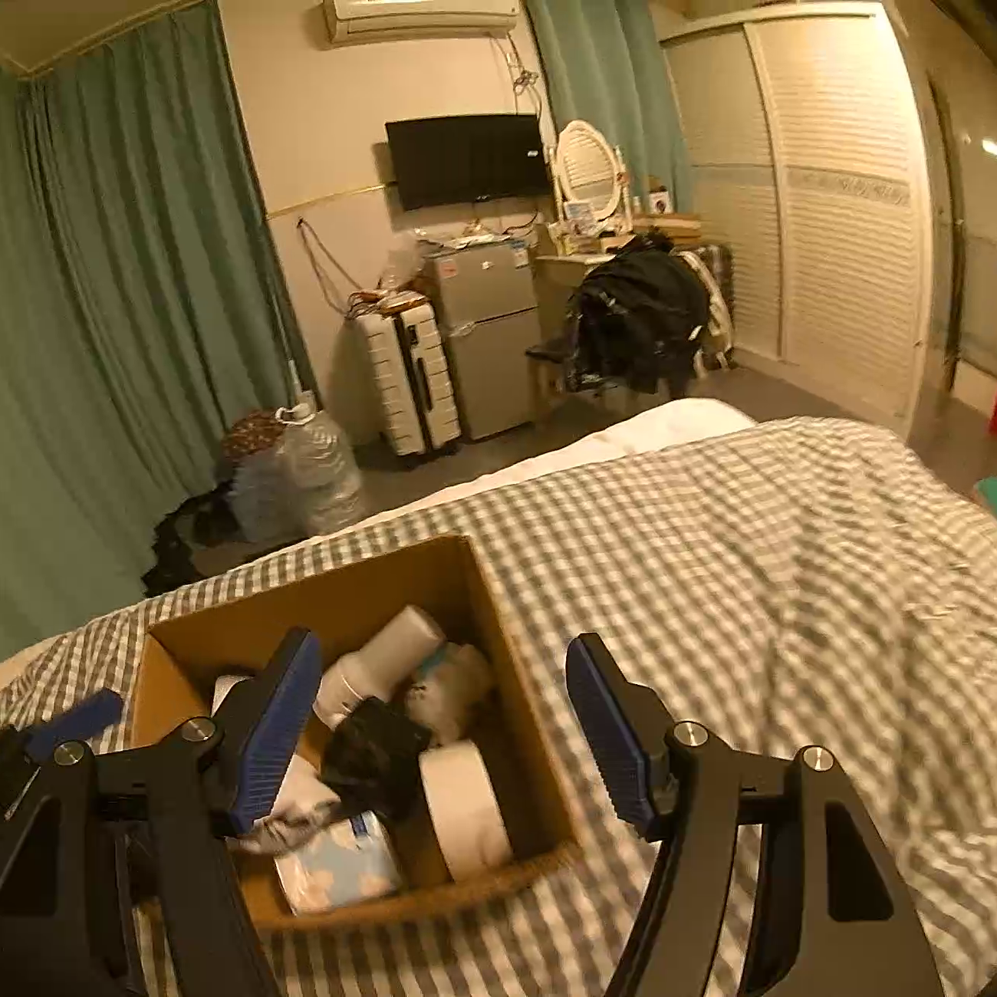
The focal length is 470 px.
1. Which way should a virtual pan shift the view, left or right, so that the bed cover at 797,587 drifts toward the edge?
left
2. Where should a robot be, left or right of the bed cover at 797,587, to push it away from the side edge of the picture it's nearest?
right
